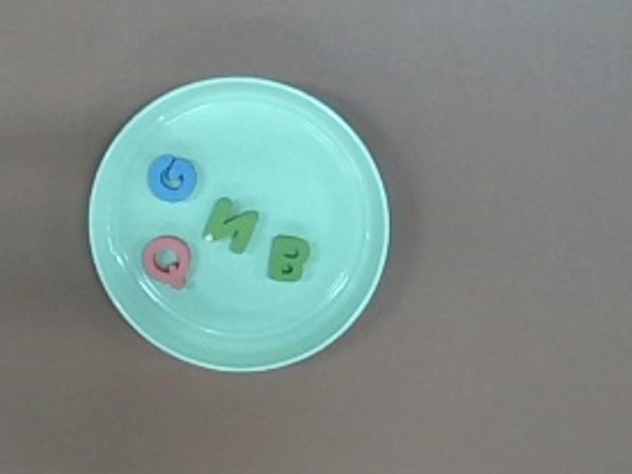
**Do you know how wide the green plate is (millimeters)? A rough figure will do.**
199

